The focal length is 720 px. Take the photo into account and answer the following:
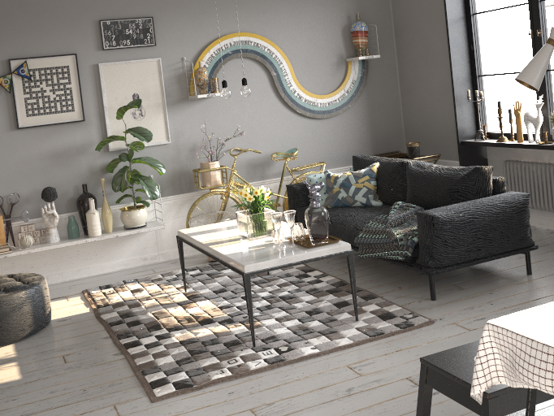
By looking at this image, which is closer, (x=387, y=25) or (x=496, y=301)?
(x=496, y=301)

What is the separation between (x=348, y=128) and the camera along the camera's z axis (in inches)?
295

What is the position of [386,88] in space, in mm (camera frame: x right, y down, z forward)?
(1171, -1280, 7614)

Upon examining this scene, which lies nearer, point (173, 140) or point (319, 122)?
point (173, 140)

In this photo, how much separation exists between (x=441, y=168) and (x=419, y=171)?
0.21 meters

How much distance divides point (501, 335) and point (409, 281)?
3265 mm

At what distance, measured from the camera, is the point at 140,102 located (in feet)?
20.3

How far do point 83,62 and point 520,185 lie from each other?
4090mm

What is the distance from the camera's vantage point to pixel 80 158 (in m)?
6.43

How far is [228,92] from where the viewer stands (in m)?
4.88

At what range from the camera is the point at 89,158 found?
6463 millimetres

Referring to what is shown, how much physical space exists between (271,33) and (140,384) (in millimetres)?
4073

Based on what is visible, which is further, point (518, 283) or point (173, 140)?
point (173, 140)

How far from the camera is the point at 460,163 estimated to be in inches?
272

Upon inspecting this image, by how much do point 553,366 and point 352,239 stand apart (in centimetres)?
368

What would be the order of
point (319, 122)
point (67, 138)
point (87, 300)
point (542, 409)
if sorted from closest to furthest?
point (542, 409) < point (87, 300) < point (67, 138) < point (319, 122)

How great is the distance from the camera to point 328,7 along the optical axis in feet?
23.7

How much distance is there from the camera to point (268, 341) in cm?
440

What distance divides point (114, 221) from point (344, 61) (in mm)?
2840

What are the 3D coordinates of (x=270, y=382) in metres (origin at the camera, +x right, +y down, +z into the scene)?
(-0.03, 0.90, 3.87)

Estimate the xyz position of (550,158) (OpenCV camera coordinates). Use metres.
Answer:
(2.38, -0.44, 6.27)

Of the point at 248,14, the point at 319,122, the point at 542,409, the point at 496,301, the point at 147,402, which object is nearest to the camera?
the point at 542,409

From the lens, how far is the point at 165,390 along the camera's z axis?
386 centimetres
